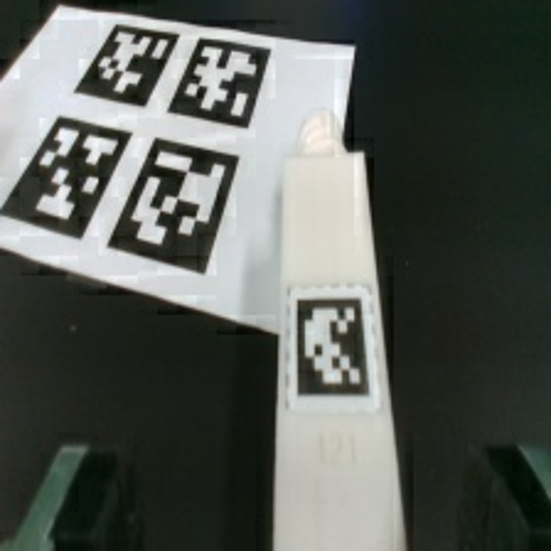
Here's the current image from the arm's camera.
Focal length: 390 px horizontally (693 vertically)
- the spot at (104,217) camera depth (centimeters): 19
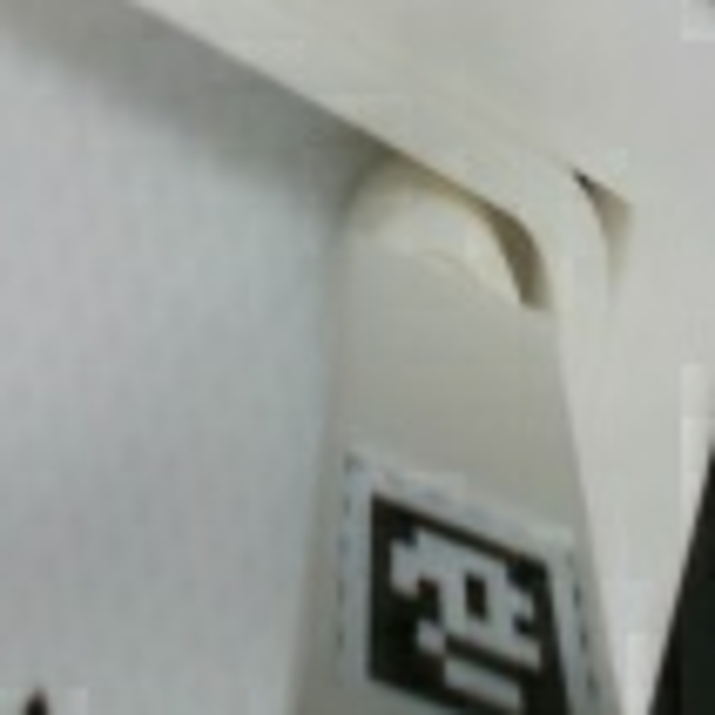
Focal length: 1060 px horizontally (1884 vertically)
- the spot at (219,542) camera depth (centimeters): 20
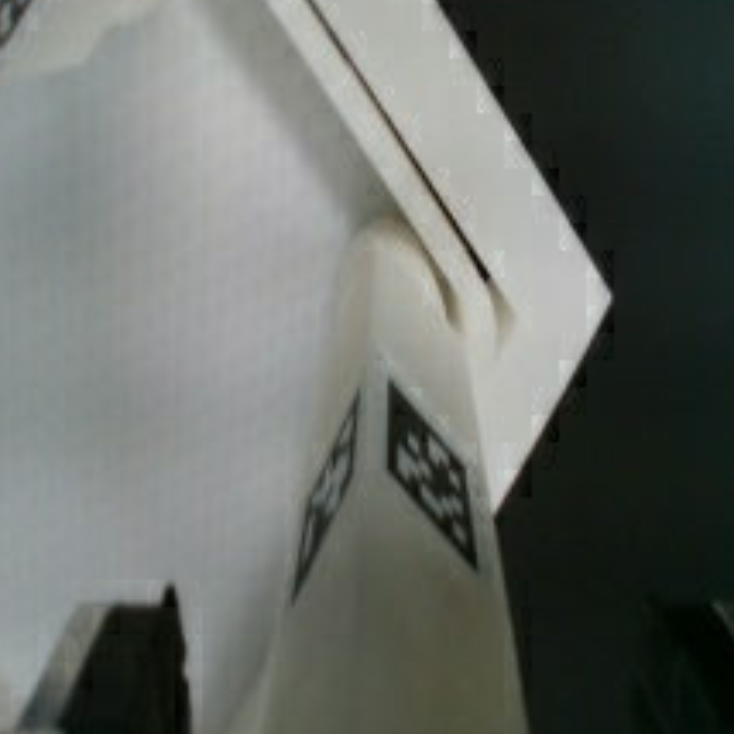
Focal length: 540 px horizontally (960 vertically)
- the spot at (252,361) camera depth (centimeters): 19
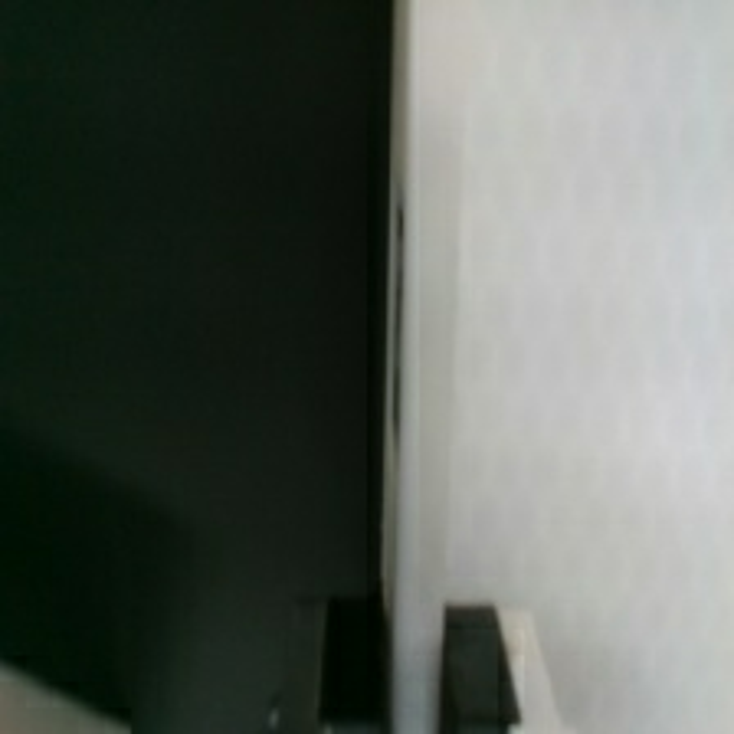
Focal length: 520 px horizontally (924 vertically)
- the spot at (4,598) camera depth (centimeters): 12
